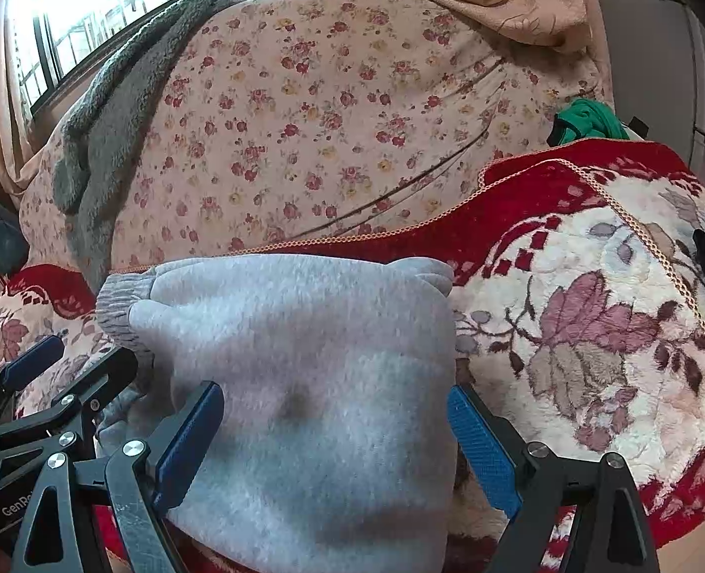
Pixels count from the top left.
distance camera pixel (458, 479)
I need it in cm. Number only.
19.1
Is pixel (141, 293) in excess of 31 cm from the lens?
No
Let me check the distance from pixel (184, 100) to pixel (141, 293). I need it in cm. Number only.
49.3
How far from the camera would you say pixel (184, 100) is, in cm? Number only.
45.2
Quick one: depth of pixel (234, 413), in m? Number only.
0.147
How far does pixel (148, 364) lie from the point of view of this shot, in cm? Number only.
17.2
